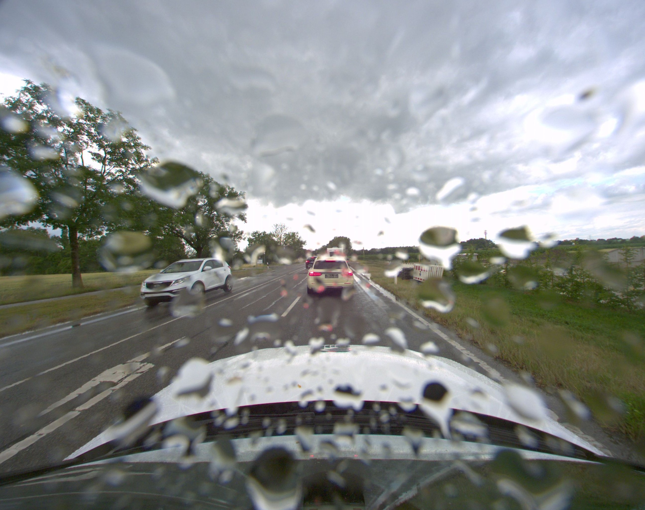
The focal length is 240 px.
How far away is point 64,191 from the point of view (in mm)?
11988

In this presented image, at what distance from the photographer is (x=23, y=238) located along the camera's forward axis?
68.1 m

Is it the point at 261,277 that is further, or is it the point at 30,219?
the point at 261,277

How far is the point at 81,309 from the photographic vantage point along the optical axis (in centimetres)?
907

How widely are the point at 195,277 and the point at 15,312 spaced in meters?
6.74

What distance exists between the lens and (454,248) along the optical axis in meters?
14.6

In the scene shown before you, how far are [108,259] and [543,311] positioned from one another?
9044 cm

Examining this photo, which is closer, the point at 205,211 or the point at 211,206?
the point at 211,206

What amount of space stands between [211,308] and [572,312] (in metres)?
10.4

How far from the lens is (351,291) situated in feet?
28.8

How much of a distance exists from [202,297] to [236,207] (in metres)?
22.2

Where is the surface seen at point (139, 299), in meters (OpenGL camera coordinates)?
(-8.27, -1.98, -10.63)

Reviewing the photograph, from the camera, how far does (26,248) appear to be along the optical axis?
66.2m

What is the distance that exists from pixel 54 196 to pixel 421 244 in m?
28.9

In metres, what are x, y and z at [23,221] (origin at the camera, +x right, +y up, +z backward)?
(-14.98, 1.56, -11.91)

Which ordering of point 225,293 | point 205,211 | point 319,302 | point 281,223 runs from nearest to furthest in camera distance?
point 319,302
point 225,293
point 205,211
point 281,223

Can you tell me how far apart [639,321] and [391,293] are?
593 cm

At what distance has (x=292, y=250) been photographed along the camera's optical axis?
71229 millimetres

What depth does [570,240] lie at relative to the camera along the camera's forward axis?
754 cm

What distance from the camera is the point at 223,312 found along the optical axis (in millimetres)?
6624

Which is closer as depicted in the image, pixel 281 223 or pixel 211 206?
pixel 211 206

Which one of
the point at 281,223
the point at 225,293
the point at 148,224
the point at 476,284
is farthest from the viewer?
the point at 281,223

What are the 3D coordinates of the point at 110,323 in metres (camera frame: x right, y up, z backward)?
(-5.54, -1.77, -6.16)
